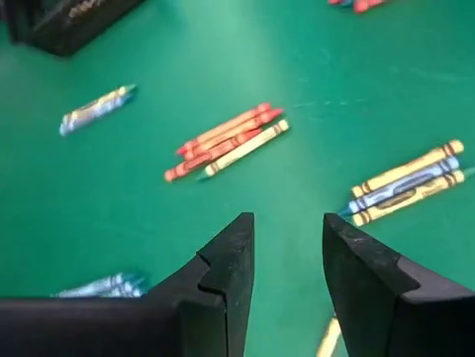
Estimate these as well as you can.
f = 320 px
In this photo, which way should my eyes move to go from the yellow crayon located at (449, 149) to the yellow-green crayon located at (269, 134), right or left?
left

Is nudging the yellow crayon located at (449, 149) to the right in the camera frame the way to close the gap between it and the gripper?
no

